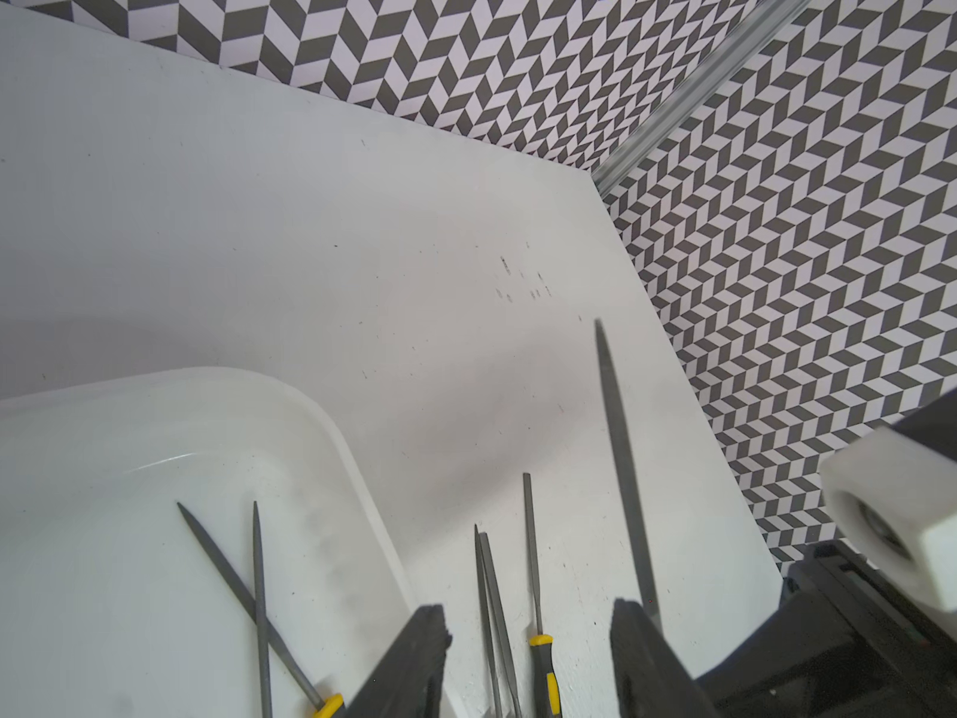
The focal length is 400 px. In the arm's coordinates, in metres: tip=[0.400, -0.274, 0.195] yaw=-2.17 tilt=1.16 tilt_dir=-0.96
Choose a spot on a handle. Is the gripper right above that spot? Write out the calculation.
Handle: at (545, 691)
Where the gripper would land: (286, 626)
Offset right in the picture ~ -0.012 m (as if seen from straight overhead; perspective puts the point's pixel right of the landing spot)
Offset up in the picture ~ -0.014 m
Picture right, in the arm's axes = (cos(yaw), sin(yaw)) = (cos(-2.17), sin(-2.17)) = (-0.564, -0.826)
Picture up, in the arm's axes = (-sin(yaw), cos(yaw)) = (0.826, -0.564)
Move = offset right * picture right + offset up * picture up = -0.012 * (-0.564, -0.826) + (-0.014) * (0.826, -0.564) = (-0.005, 0.018) m
New position = tip + move = (0.400, -0.274) + (-0.005, 0.018) = (0.395, -0.256) m
Length of the move = sqrt((-0.005)**2 + 0.018**2) = 0.019 m
Lined up (within 0.02 m)? 0.019 < 0.02, so yes
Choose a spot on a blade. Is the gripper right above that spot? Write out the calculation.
Blade: at (206, 542)
Where the gripper would land: (286, 626)
Offset right in the picture ~ -0.049 m
Offset up in the picture ~ 0.034 m
Picture right, in the arm's axes = (cos(yaw), sin(yaw)) = (cos(-2.17), sin(-2.17)) = (-0.564, -0.826)
Picture up, in the arm's axes = (-sin(yaw), cos(yaw)) = (0.826, -0.564)
Move = offset right * picture right + offset up * picture up = -0.049 * (-0.564, -0.826) + 0.034 * (0.826, -0.564) = (0.056, 0.021) m
New position = tip + move = (0.400, -0.274) + (0.056, 0.021) = (0.456, -0.253) m
Length of the move = sqrt(0.056**2 + 0.021**2) = 0.060 m
Lined up (within 0.02 m)? 0.060 >= 0.02, so no
